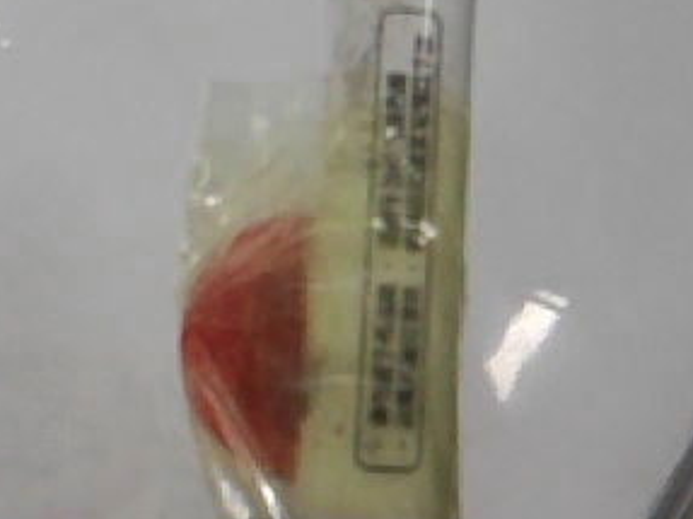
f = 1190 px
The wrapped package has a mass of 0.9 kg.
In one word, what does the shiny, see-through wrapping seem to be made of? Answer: Plastic
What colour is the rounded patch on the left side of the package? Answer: The rounded patch is red.
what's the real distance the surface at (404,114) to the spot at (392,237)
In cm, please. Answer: about 1.1 cm
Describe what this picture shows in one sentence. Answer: A clear-wrapped, pale yellowish package with a red rounded patch and a box of blurry printed text lies against a pale, shiny surface.
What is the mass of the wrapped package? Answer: The wrapped package has a mass of 0.9 kg.
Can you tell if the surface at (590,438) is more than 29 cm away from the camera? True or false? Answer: false
